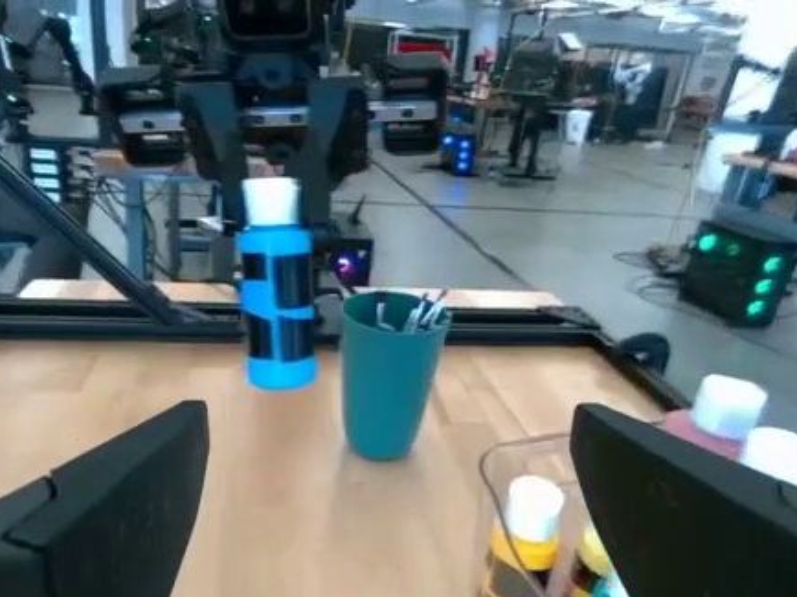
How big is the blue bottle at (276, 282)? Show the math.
True span ≈ 9.7 cm
Opposite edges: (272, 180), (281, 391)
Apparent span = √((281 - 272)² + (391 - 180)²) = 211 px
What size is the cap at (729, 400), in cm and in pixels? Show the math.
True span ≈ 3.0 cm
Opposite edges: (718, 436), (737, 379)
Apparent span = √((737 - 718)² + (436 - 379)²) = 60 px
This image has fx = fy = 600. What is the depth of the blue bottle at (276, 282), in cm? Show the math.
Depth = focal length × true span / apparent span = 600 × 9.7 / 211 = 27.6 cm
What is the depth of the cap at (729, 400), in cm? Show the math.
Depth = focal length × true span / apparent span = 600 × 3.0 / 60 = 30.0 cm
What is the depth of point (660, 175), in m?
5.284
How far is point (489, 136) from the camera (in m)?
5.585
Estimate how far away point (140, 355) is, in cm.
62.9
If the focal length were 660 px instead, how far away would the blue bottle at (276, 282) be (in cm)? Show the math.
Depth = focal length × true span / apparent span = 660 × 9.7 / 211 = 30.3 cm
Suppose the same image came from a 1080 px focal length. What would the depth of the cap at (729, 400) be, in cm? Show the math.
Depth = focal length × true span / apparent span = 1080 × 3.0 / 60 = 54.0 cm
